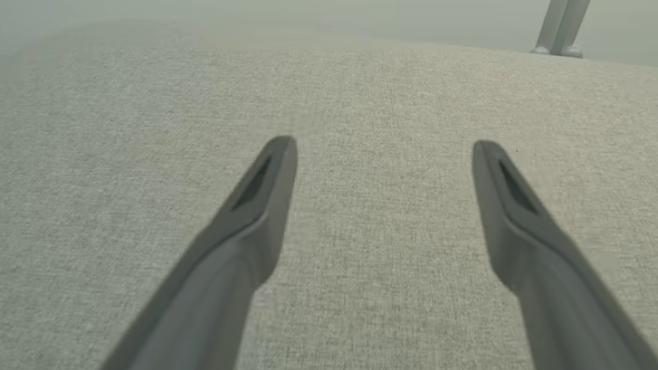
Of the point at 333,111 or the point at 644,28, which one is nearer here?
the point at 333,111

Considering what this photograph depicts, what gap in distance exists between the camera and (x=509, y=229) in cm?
8.4

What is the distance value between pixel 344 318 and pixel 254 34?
277mm

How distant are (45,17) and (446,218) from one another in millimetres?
626

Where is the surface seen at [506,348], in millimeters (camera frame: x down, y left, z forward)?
(68, -74, 188)

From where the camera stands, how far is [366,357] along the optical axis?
0.186 meters

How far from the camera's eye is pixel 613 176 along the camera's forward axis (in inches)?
10.22

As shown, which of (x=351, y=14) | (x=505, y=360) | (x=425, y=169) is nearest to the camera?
(x=505, y=360)

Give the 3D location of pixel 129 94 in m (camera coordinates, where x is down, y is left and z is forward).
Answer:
(-0.063, 0.137, 0.314)

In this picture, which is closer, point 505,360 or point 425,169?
point 505,360

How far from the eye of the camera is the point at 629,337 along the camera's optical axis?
0.063 meters

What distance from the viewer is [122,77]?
33.0 centimetres

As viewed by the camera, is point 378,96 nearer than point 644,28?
Yes

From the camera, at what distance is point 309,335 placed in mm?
192

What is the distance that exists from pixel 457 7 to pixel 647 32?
338mm

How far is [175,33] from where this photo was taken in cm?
38.4

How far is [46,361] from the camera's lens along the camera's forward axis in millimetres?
185

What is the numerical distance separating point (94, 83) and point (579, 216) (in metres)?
0.331

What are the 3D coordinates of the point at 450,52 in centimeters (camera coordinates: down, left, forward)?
(-12.0, -11.0, 38.5)

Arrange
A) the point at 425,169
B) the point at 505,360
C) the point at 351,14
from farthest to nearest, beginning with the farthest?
the point at 351,14 → the point at 425,169 → the point at 505,360

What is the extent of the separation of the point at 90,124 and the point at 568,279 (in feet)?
0.961

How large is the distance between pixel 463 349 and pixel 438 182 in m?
0.096

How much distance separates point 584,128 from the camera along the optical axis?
0.296m
